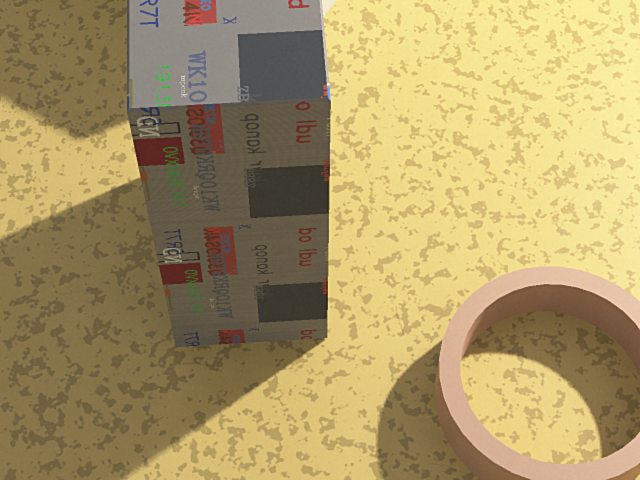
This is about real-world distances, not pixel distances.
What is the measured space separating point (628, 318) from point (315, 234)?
139mm

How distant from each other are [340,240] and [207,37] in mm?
174

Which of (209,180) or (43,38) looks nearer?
(209,180)

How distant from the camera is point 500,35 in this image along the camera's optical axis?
640mm

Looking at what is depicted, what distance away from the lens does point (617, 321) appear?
0.550 m

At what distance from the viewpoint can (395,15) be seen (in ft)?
2.119

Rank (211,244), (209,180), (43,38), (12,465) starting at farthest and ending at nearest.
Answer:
(43,38) > (12,465) > (211,244) > (209,180)

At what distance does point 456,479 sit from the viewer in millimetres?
532

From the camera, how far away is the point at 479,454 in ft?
1.688

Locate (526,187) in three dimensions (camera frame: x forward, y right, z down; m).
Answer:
(0.598, 0.090, -0.023)

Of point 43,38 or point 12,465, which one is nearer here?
point 12,465

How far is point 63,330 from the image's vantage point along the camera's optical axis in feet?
1.848

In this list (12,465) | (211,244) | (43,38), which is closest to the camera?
(211,244)

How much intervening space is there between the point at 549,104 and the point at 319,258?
0.562ft

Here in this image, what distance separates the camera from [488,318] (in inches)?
21.85

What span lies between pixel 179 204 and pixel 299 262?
0.061 m

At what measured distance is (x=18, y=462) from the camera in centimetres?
53.5

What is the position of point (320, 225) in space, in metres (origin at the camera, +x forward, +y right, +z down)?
(0.482, 0.000, -0.005)

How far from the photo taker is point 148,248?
0.583 metres

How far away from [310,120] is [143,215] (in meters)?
0.182

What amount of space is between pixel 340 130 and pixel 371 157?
0.020 meters

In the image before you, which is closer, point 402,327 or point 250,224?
point 250,224

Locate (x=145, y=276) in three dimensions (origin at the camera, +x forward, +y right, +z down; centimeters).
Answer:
(57.6, -7.3, 1.5)
